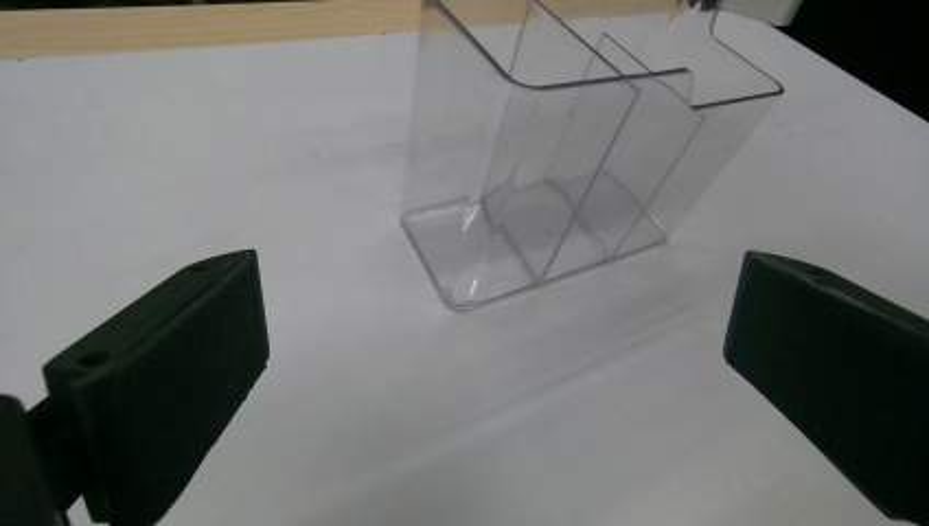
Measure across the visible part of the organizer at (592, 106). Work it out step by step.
Physical span: about 13.1 cm
Edges: (408, 155), (730, 155)
Span in the image = 730 - 408 = 322 px
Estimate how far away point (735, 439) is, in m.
0.18
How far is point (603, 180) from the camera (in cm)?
16.4
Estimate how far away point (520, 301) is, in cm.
20.1
